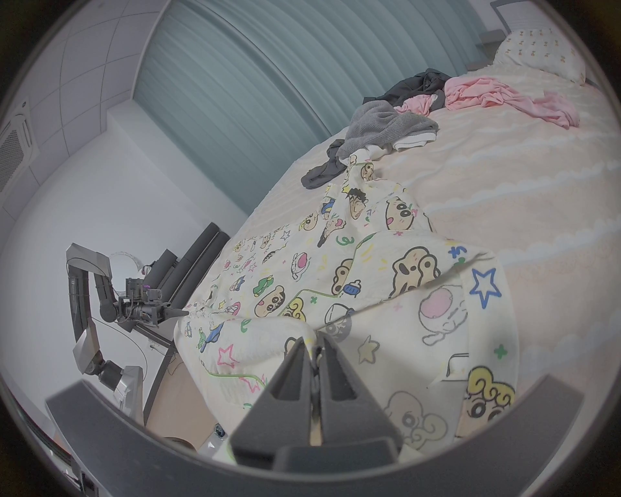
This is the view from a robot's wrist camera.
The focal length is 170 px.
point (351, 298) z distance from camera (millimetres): 143
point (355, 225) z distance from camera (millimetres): 220
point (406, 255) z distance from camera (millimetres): 123
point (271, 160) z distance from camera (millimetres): 1652
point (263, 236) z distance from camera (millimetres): 428
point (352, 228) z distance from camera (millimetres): 211
